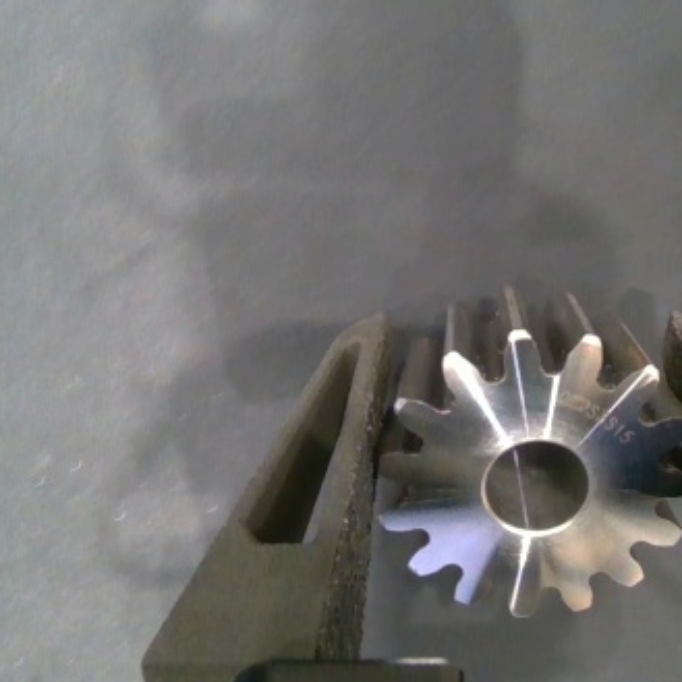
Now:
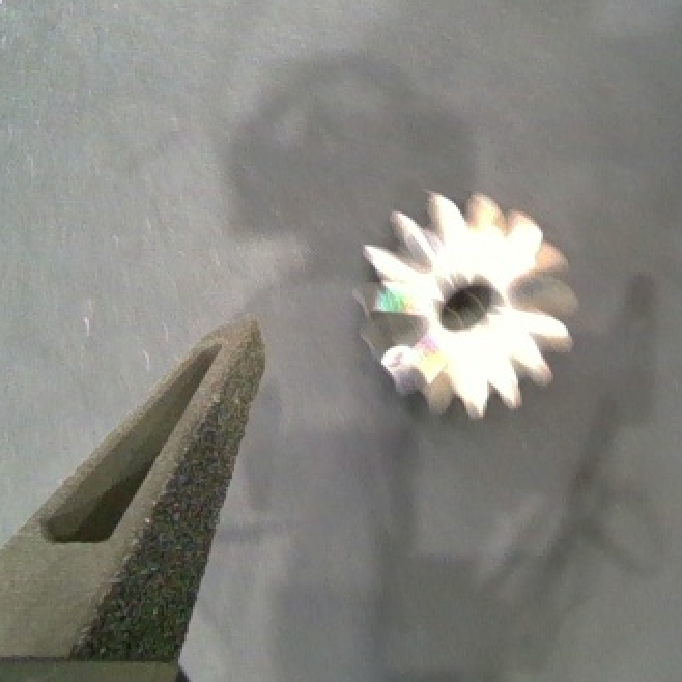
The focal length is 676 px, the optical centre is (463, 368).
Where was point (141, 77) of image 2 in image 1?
[101, 173]
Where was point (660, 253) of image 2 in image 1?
out of view
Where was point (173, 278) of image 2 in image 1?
[152, 423]
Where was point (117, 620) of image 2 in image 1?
on the gripper
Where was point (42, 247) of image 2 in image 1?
out of view
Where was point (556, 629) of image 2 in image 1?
out of view
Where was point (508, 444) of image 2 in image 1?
hidden
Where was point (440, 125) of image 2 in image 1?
[504, 229]
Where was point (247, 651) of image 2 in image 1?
out of view
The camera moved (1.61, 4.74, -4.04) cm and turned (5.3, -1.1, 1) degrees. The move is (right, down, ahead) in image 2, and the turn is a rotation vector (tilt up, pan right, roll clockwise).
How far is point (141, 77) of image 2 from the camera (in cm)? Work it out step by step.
In image 1: (101, 173)
Lens distortion: small
With the camera's turn undone = (101, 173) rotated by (-5.3, 1.1, -1) degrees = (122, 247)
Parallax in y = 247 − 77 = 170 px
Pixels from centre = 247 − 368 = -121 px
Depth = (focal length × move down − pixels from centre × move ahead) / parallax = (676 × 4.74 − (-121) × (-4.04)) / 170 = (3204.24 − 488.84) / 170 = 2715.4 / 170 = 16.0 cm
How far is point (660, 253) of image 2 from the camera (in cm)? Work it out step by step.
In image 1: out of view, so can't triangulate
Depth ≈ 19.3 cm
